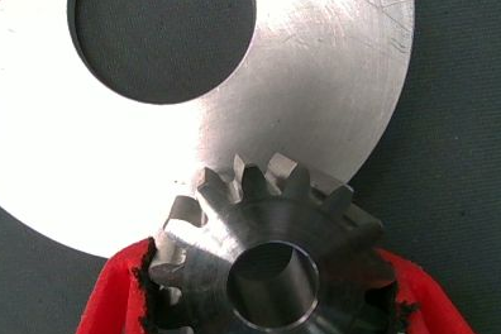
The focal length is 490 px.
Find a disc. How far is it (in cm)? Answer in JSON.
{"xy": [86, 163], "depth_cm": 13.1}
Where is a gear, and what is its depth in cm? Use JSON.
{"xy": [266, 265], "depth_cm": 9.2}
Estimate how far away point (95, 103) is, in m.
0.130
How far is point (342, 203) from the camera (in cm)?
8.3
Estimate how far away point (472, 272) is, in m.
0.141
